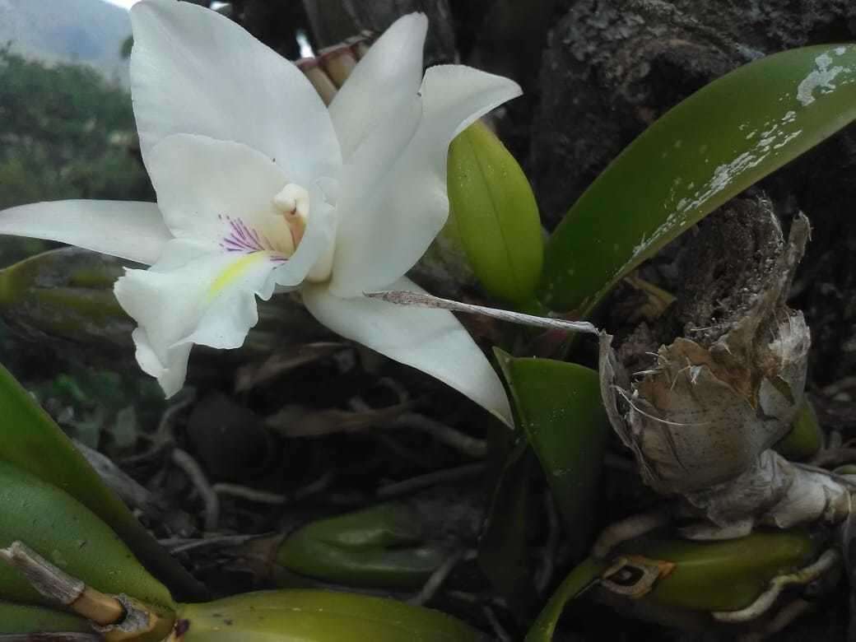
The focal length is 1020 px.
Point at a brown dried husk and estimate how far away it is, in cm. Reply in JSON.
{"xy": [727, 414], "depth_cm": 20.9}
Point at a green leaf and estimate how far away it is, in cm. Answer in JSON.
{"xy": [561, 431], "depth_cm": 22.7}
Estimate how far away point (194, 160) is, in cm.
23.4
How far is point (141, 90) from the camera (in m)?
0.236
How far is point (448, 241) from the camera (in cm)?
26.3
